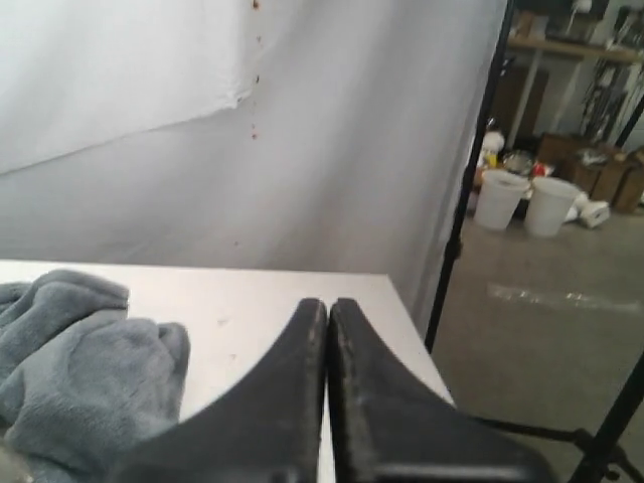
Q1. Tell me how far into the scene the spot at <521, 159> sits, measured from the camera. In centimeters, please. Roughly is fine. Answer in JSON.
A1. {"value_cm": 369}

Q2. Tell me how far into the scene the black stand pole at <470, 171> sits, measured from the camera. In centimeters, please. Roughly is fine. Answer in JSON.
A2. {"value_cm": 111}

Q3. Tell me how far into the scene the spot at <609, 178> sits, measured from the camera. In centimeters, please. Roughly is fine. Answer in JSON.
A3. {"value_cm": 347}

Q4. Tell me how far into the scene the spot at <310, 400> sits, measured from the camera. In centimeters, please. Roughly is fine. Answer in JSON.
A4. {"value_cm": 7}

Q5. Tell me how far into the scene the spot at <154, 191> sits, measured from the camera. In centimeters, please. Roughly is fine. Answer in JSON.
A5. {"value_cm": 100}

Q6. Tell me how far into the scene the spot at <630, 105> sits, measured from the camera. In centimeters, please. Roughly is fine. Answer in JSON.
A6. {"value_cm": 357}

